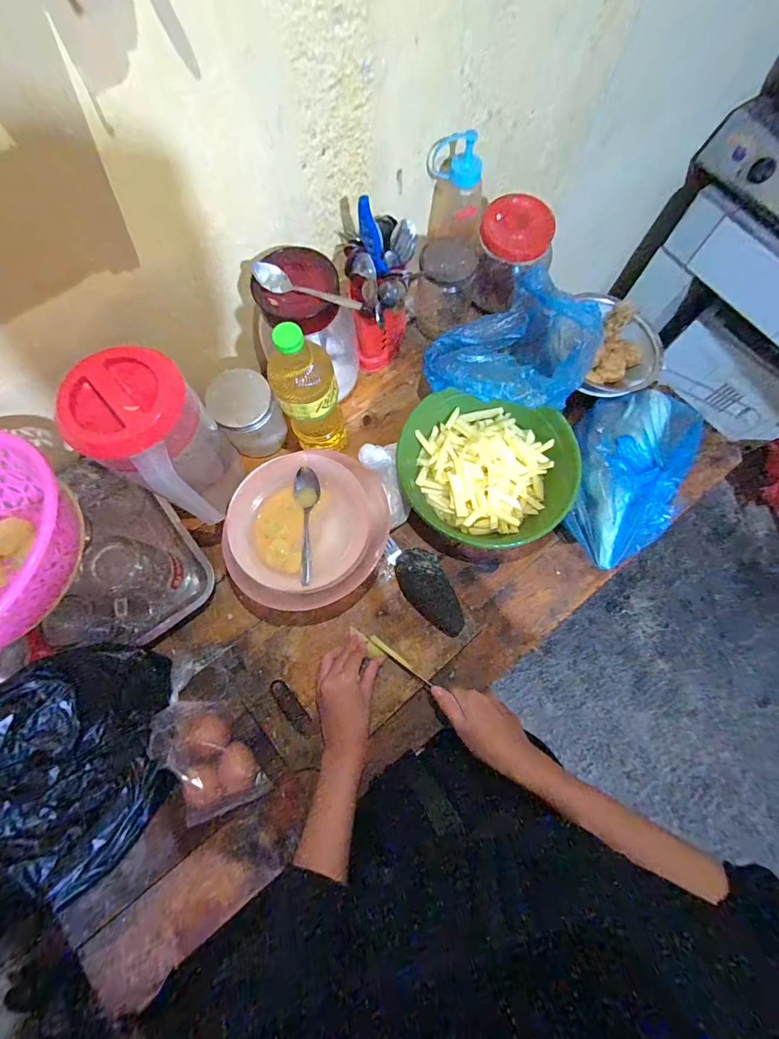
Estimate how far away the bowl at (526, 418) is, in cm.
59.5
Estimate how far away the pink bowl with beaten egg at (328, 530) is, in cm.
57.5
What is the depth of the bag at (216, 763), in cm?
51.1
